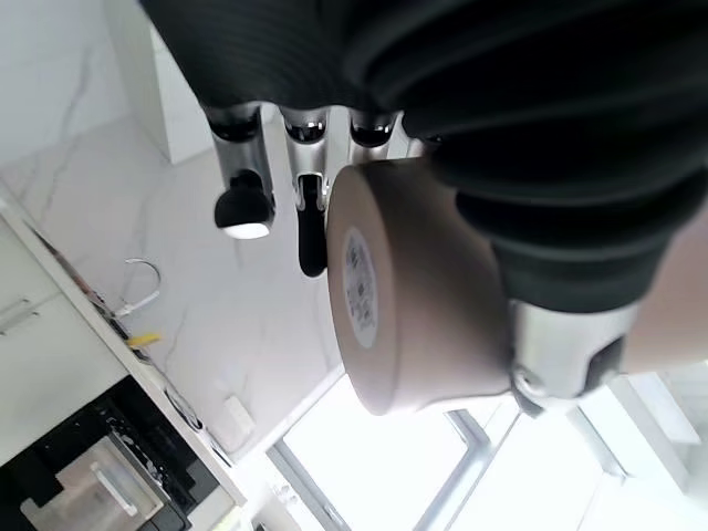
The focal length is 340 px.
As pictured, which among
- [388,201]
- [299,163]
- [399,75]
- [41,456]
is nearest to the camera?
[399,75]

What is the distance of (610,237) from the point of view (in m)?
0.058

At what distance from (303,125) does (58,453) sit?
57.40 inches

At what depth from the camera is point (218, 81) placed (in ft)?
0.272

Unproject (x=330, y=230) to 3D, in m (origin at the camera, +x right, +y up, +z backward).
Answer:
(-0.011, 0.020, -0.128)

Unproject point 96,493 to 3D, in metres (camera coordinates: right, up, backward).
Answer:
(-0.792, -0.628, -1.047)

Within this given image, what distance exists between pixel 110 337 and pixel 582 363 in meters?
1.625

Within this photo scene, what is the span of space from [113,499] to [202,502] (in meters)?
0.380

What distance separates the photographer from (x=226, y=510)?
137.0cm

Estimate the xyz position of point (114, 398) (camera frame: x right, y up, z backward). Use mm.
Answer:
(-927, -428, -1321)

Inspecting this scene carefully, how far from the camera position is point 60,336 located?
130.5 cm

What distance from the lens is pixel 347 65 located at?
66 millimetres

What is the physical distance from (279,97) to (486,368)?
8.7 centimetres

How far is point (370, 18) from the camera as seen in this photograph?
56 mm

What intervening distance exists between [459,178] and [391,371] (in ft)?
0.170

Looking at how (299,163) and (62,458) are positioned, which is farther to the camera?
(62,458)

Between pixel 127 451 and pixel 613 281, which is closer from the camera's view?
pixel 613 281

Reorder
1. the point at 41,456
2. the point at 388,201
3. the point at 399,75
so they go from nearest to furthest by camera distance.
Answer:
the point at 399,75 → the point at 388,201 → the point at 41,456

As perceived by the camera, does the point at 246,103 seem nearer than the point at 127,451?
Yes

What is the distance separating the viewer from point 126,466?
109.3 cm

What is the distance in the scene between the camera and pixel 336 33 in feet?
0.202

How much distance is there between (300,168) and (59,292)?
1.644 metres

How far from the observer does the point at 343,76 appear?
73 millimetres
